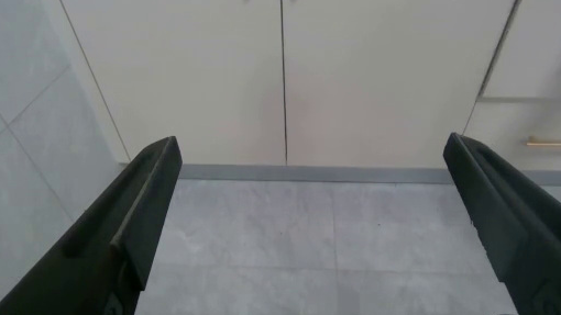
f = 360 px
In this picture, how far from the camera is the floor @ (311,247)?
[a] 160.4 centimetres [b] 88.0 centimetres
b

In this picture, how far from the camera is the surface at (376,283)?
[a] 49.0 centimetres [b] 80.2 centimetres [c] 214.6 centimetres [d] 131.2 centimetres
b

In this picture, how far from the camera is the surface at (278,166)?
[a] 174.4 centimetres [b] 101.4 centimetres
b

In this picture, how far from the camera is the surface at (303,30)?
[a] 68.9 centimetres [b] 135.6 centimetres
a

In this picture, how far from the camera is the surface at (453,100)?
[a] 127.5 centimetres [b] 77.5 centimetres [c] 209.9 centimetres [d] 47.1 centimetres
b

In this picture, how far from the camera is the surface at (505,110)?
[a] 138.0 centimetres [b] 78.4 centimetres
b

